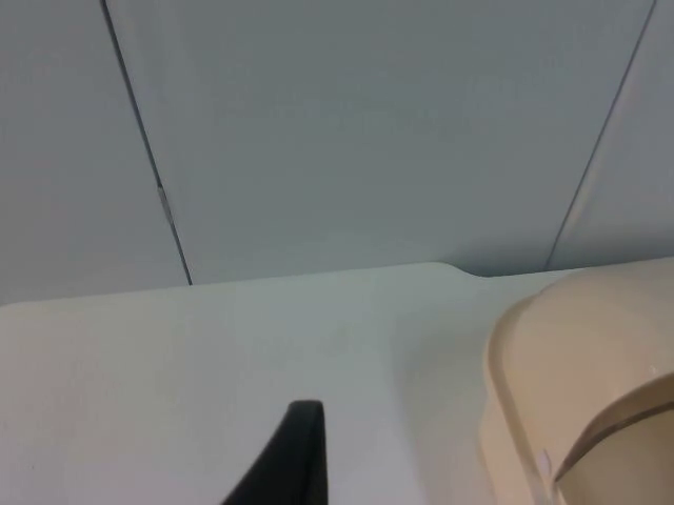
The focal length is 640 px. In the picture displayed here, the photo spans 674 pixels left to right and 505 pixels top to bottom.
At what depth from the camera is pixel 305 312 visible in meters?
0.668

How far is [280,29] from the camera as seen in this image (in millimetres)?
462

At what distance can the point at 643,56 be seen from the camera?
52.8 centimetres

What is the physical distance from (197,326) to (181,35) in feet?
0.996

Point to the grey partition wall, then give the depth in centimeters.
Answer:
(369, 138), 55.6 centimeters

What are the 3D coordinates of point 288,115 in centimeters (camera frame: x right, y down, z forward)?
(-4.3, -12.1, 52.4)

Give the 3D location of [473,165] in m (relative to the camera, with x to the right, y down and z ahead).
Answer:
(0.123, -0.092, 0.601)

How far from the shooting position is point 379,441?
0.579m

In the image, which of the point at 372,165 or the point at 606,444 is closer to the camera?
the point at 606,444

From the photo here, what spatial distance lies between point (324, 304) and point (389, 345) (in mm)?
82

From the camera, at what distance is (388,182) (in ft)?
1.980

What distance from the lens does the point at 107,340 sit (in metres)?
0.647

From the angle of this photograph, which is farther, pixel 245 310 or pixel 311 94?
pixel 245 310

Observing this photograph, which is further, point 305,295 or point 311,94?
point 305,295

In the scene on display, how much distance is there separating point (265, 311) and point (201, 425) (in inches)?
5.32

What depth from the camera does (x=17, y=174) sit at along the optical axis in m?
0.536

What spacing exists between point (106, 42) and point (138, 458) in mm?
344

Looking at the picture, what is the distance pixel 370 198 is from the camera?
0.617 metres
